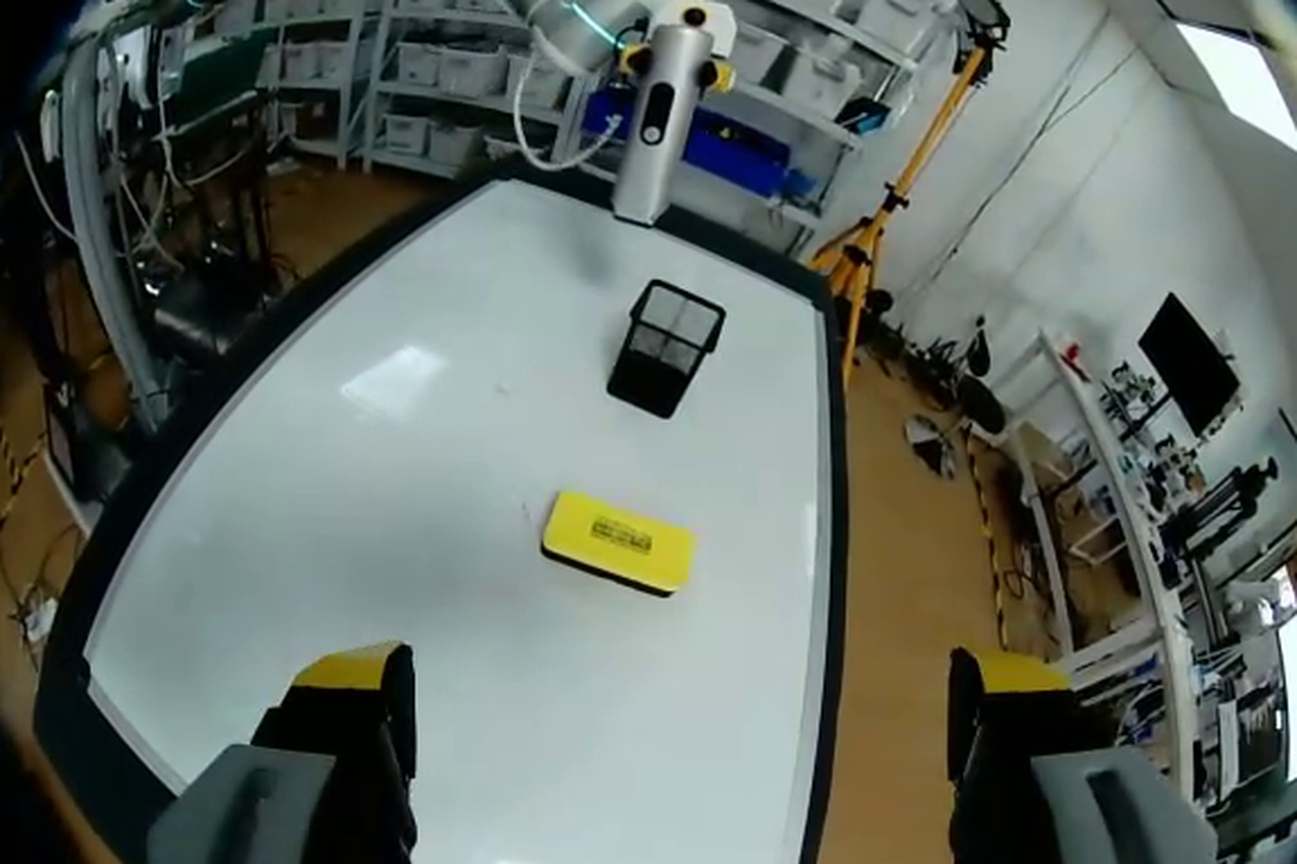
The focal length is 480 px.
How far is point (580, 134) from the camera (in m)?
1.684
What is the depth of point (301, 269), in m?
1.369
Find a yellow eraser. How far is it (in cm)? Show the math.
Pixel: (616, 544)
Edges: (548, 520), (689, 568)
Size in pixels = √((689 − 548)² + (568 − 520)²) = 149 px
Physical size ≈ 11.0 cm
Distance = focal length × physical size / size in pixels = 480 × 11.0 / 149 = 35.4 cm
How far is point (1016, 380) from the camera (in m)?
2.570
